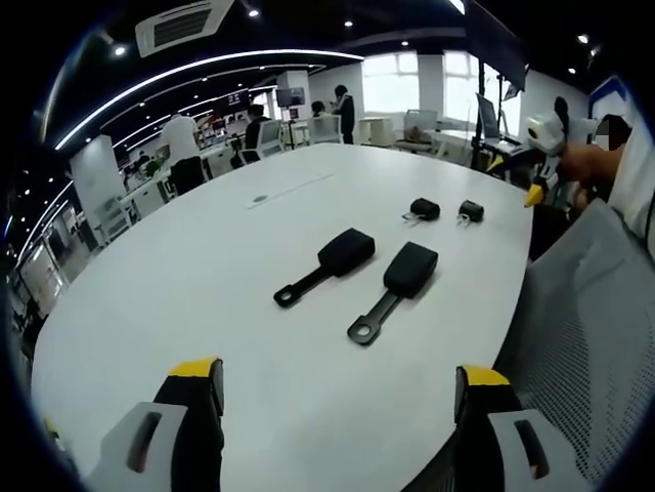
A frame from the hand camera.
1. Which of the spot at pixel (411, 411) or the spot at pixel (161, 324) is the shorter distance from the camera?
The spot at pixel (411, 411).
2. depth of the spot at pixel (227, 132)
237.5 cm.
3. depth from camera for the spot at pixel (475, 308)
23.0 cm.
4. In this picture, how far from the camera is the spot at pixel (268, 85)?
437.9 cm.
